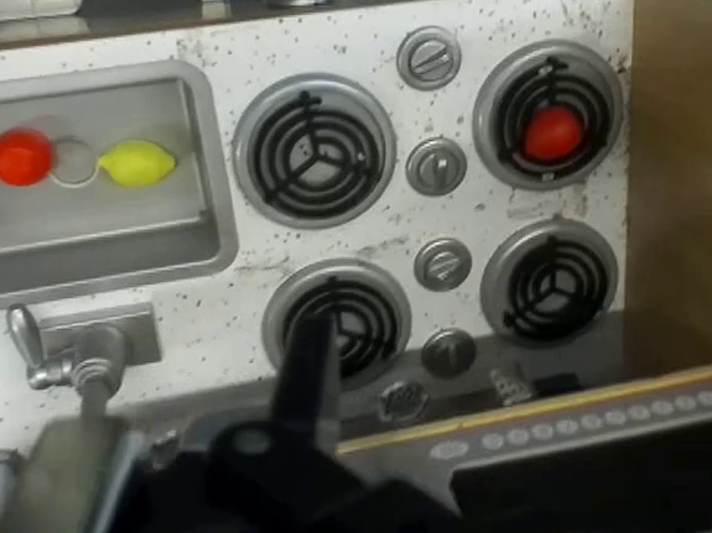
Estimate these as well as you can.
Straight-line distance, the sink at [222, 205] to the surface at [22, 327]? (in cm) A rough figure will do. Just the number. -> 17
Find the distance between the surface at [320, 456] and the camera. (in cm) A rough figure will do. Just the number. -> 11
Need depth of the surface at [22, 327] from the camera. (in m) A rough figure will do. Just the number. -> 0.71
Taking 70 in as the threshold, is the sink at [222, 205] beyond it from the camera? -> no
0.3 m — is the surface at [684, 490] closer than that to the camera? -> no
